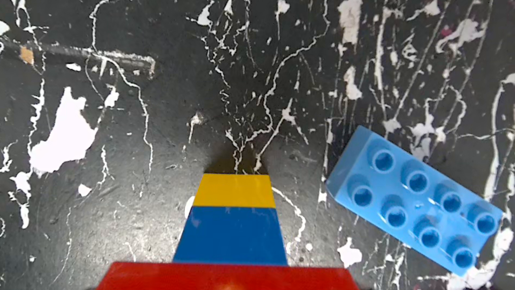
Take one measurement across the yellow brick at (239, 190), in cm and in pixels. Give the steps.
Physical size ≈ 3.1 cm
Edge pixels: (197, 190), (271, 191)
Size in the image = √((271 − 197)² + (191 − 190)²) = 74 px
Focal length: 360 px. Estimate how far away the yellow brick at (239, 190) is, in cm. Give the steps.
Depth = focal length × physical size / size in the image = 360 × 3.1 / 74 = 15.1 cm
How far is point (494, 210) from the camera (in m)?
0.151
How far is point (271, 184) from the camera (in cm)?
17.3
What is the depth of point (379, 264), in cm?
17.5
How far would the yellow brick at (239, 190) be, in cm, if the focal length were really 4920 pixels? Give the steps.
Depth = focal length × physical size / size in the image = 4920 × 3.1 / 74 = 206.1 cm
